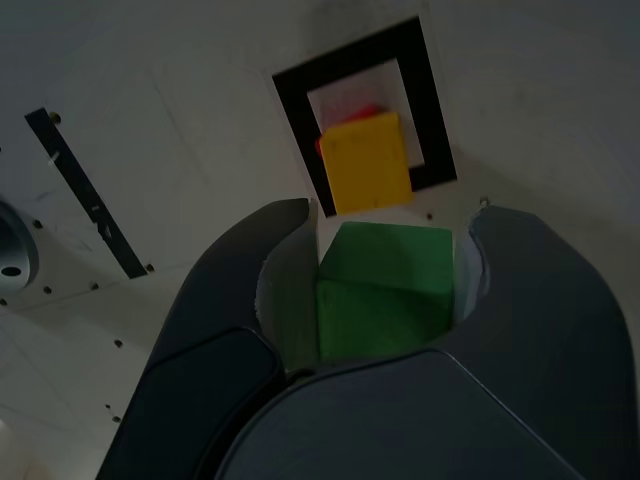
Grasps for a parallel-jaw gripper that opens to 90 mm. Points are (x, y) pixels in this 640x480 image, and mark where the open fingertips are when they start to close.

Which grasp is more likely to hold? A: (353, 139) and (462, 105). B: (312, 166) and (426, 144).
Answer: B

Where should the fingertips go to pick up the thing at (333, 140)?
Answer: [[316, 166], [421, 144]]

